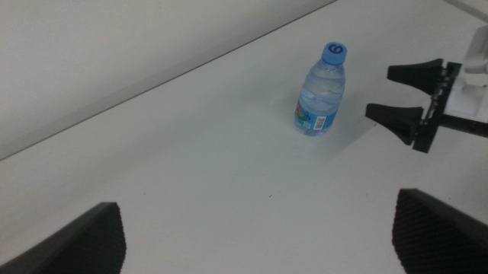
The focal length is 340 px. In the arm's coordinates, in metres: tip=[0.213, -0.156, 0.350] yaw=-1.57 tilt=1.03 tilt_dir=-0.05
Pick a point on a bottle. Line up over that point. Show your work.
Bottle: at (320, 91)
Going straight down, the gripper lands: below the image
Gap right in the image ≈ 0.126 m
Gap up in the image ≈ 0.304 m
Image right, in the arm's axes = (cos(yaw), sin(yaw)) = (cos(-1.57), sin(-1.57)) = (0.001, -1.000)
Image up, in the arm's axes = (-sin(yaw), cos(yaw)) = (1.000, 0.001)
Move = gap right × image right + gap up × image up = 0.126 × (0.001, -1.000) + 0.304 × (1.000, 0.001) = (0.304, -0.126) m
Goal = tip + move = (0.213, -0.156) + (0.304, -0.126) = (0.517, -0.282) m
Length of the move = √(0.304² + (-0.126)²) = 0.329 m
Lined up before moving (within 0.02 m)? 0.329 ≥ 0.02, so no
